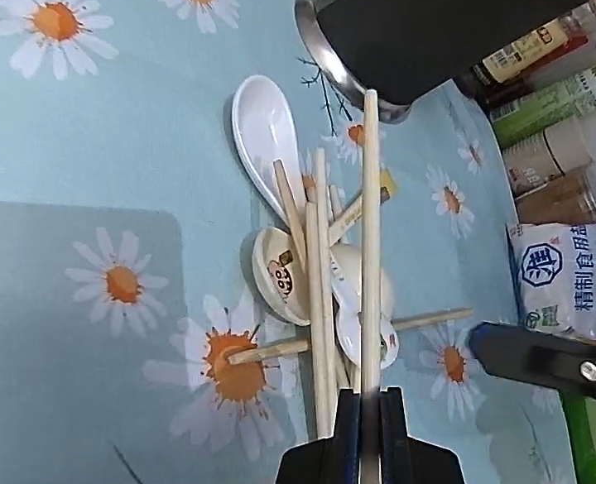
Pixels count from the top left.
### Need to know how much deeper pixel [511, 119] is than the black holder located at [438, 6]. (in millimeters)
212

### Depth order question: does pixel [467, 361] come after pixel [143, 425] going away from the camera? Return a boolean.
true

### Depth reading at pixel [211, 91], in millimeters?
238

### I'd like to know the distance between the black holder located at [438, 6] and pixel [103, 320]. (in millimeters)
246

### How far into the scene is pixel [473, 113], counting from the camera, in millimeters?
488

